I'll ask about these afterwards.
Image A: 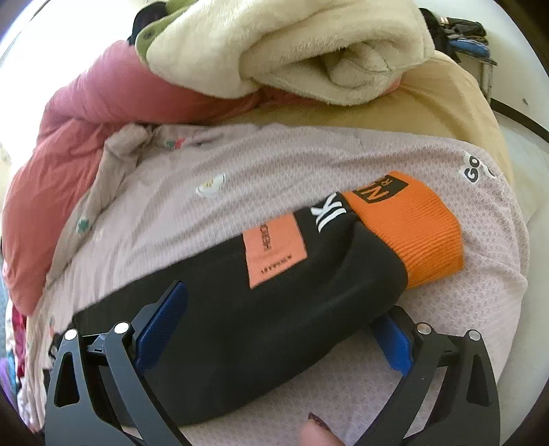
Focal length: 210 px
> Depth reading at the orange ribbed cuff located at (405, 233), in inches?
I'd say 3.5 in.
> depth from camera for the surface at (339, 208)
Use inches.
The surface at (339, 208) sits about 4.9 in away.
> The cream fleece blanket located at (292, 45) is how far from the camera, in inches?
Depth: 5.2 in.
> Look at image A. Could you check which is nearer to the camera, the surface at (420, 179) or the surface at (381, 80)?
That would be the surface at (420, 179).
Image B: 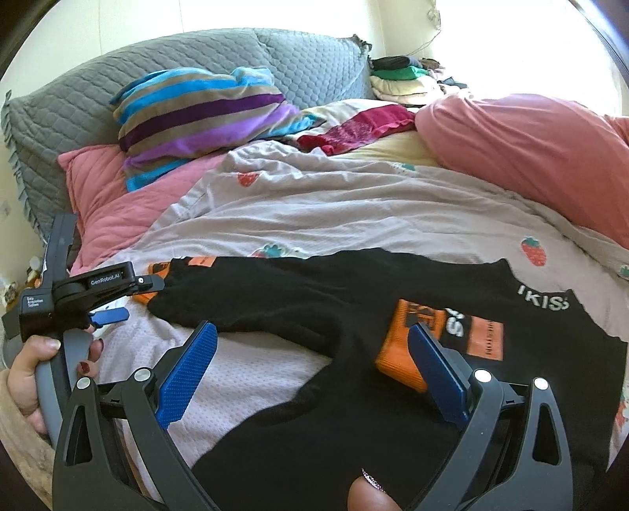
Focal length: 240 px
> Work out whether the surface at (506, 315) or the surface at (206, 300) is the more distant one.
That's the surface at (206, 300).
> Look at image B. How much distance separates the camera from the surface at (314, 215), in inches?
Somewhere near 15.1 in.
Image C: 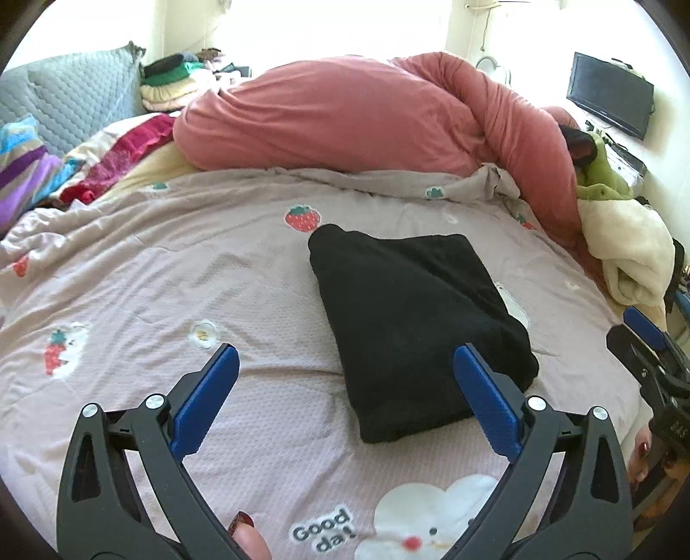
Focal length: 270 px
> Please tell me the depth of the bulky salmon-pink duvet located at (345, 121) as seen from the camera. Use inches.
It's 17.1 in away.
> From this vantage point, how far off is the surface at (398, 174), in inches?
I'd estimate 18.6 in.
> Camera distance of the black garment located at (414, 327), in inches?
Roughly 8.3 in.
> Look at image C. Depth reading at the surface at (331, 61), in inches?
Approximately 16.1 in.
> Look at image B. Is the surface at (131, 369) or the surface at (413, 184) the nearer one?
It looks like the surface at (131, 369) is nearer.
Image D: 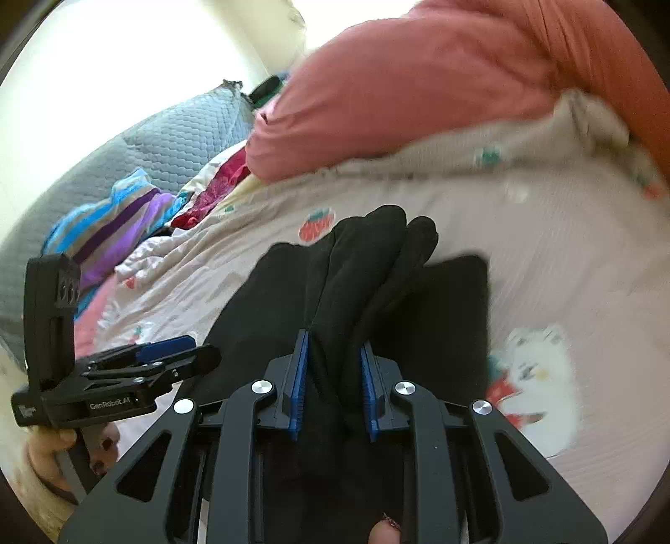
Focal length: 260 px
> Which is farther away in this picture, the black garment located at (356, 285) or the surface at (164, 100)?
The surface at (164, 100) is further away.
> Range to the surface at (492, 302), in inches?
Approximately 6.6 in.
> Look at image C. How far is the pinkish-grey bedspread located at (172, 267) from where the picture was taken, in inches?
The camera is 11.9 in from the pinkish-grey bedspread located at (172, 267).
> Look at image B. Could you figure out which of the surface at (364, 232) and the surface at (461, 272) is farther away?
Farther: the surface at (364, 232)
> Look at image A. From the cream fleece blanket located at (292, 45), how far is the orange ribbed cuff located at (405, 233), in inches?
Just about 6.8 in.
